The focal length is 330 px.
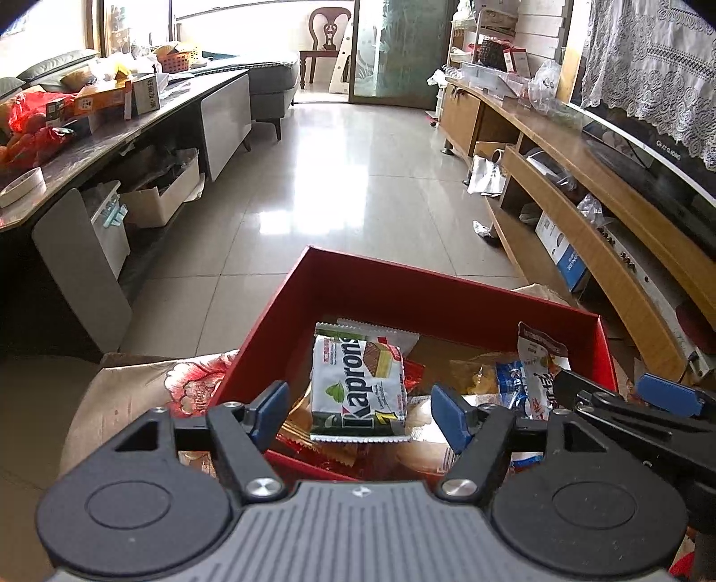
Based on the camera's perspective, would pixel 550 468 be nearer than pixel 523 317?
Yes

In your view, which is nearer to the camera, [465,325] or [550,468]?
[550,468]

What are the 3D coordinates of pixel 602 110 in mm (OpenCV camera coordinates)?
(584, -485, 535)

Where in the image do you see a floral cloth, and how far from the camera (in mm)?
[148, 394], 242 mm

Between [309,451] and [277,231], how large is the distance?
0.800 metres

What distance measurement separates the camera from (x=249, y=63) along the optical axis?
1120 mm

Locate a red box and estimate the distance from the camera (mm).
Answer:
[403, 287], 283 mm

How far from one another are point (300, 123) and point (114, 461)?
1.976 m

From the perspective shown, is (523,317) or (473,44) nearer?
(523,317)

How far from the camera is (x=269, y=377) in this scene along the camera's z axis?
24.2 centimetres

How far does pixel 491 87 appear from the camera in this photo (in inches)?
34.36

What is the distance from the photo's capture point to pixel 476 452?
0.074 metres

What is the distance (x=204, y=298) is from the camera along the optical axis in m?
0.699

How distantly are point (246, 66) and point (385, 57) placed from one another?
4.415 feet

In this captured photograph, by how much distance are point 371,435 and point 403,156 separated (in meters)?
1.430

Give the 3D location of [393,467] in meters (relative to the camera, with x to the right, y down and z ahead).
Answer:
(0.019, 0.093, 0.184)

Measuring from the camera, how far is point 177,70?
3.738ft

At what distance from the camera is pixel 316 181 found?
113.4 centimetres

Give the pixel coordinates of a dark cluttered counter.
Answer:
[90,134]

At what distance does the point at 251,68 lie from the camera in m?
1.108
